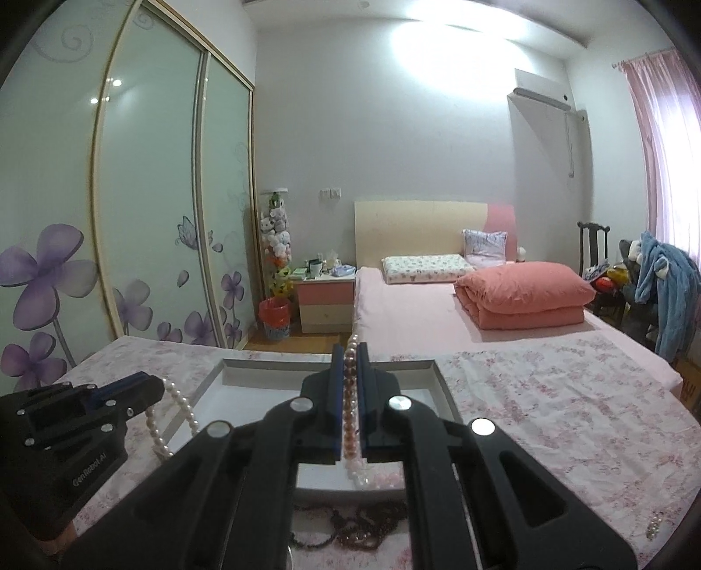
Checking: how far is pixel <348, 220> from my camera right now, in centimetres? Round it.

227 cm

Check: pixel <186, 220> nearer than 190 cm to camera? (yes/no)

Yes

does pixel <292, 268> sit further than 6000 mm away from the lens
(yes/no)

No

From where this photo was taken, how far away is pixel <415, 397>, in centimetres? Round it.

34 cm

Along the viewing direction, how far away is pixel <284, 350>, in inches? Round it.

76 in

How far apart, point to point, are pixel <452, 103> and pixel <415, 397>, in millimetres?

2578 mm

